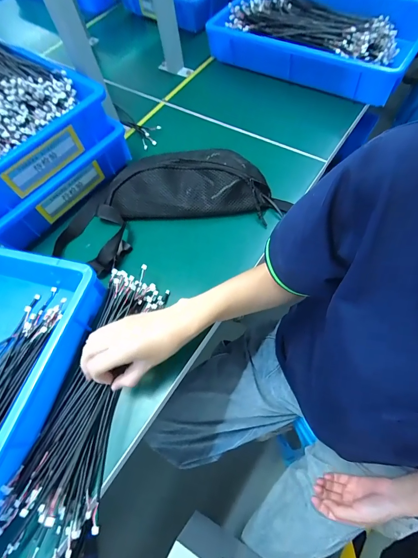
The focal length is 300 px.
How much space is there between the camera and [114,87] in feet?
2.32

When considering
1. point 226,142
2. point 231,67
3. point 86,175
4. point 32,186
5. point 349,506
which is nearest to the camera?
point 349,506

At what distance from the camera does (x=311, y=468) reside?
52.6 cm

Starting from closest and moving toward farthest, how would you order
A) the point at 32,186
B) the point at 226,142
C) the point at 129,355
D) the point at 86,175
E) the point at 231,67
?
the point at 129,355 → the point at 32,186 → the point at 86,175 → the point at 226,142 → the point at 231,67

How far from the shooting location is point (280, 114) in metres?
0.71

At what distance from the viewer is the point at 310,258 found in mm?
284

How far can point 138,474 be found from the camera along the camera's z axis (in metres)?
1.02

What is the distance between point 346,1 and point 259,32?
0.24m

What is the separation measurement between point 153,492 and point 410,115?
1899 mm

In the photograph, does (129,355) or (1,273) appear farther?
(1,273)

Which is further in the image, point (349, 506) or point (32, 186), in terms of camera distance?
point (32, 186)

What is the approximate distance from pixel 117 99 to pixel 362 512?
910 mm

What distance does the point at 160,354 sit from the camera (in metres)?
0.34

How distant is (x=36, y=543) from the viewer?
12.42 inches

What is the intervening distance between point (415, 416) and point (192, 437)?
0.42 metres

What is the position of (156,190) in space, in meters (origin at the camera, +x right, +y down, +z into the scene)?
(-0.085, -0.146, 0.499)

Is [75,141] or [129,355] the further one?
[75,141]

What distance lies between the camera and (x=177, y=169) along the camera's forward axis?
19.74 inches

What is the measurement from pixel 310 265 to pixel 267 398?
0.37m

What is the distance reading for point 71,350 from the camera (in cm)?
40.2

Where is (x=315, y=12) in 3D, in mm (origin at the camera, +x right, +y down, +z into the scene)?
(241, -596, 661)

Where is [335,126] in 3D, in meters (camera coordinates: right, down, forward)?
(0.288, -0.344, 0.663)

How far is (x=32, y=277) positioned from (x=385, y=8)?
2.877 feet
